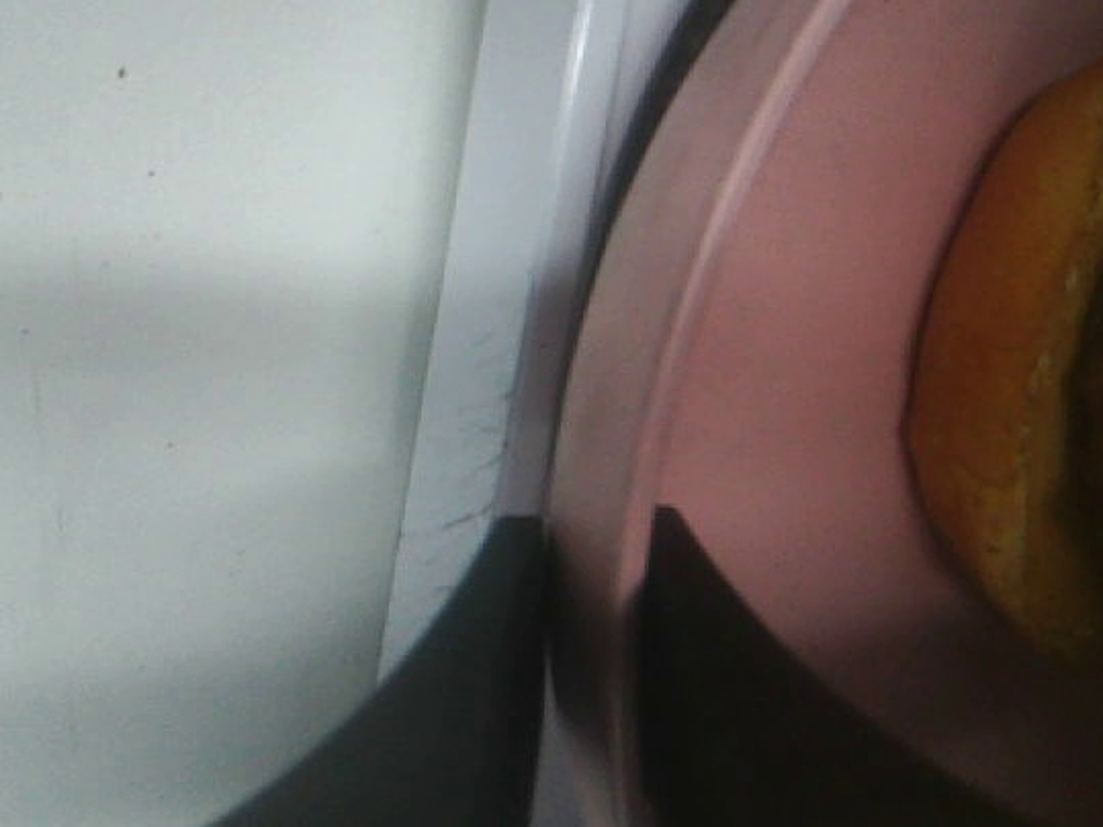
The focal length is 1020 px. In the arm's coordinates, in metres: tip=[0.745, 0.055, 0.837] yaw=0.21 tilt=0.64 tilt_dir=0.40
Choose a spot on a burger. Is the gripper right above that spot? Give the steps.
Burger: pixel (1036, 357)
Where the gripper would land: (336, 426)
Offset right in the picture ≈ 0.088 m
Offset up in the picture ≈ 0.014 m
Picture right, in the arm's axes = (cos(yaw), sin(yaw)) = (cos(0.21), sin(0.21)) = (0.978, 0.208)
Picture up, in the arm's axes = (-sin(yaw), cos(yaw)) = (-0.208, 0.978)
Move = offset right × picture right + offset up × picture up = 0.088 × (0.978, 0.208) + 0.014 × (-0.208, 0.978) = (0.083, 0.032) m
Goal = tip + move = (0.745, 0.055) + (0.083, 0.032) = (0.828, 0.087) m
Distance to move = √(0.083² + 0.032²) = 0.089 m
Lined up (within 0.02 m)? 0.089 ≥ 0.02, so no
